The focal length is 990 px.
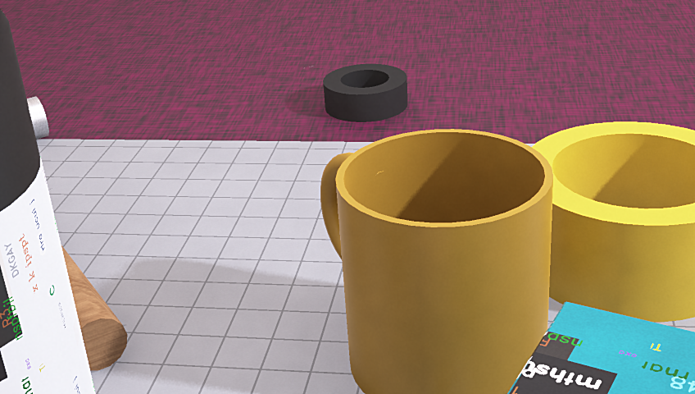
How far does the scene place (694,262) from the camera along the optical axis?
0.413 metres

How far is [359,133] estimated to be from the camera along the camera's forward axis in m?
0.620

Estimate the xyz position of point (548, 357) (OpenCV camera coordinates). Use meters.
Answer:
(0.057, 0.045, 0.280)

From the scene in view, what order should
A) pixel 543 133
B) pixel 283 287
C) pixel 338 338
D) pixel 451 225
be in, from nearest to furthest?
pixel 451 225 → pixel 338 338 → pixel 283 287 → pixel 543 133

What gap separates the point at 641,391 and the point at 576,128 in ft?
0.802

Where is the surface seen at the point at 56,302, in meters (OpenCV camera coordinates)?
(-0.075, 0.027, 0.254)

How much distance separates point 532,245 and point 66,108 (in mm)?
430

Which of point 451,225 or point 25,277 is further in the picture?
point 451,225

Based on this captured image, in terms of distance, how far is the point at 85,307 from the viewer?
418 mm

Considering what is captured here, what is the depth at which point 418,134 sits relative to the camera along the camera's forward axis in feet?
1.333

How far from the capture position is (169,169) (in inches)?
23.25

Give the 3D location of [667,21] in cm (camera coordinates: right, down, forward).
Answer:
(24.8, -13.6, 76.8)

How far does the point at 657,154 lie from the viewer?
1.581ft

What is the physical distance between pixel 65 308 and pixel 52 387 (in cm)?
2.0

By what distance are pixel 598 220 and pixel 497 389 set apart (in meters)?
0.087

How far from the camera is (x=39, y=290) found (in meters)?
0.245

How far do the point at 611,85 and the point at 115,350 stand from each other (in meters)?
0.391

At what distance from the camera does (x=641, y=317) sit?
425 mm

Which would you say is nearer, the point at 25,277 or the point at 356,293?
the point at 25,277

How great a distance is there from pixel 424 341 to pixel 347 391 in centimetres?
5.2

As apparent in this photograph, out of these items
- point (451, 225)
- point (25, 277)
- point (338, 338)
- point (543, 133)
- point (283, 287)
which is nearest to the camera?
point (25, 277)

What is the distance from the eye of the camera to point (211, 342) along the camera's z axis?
43.3cm
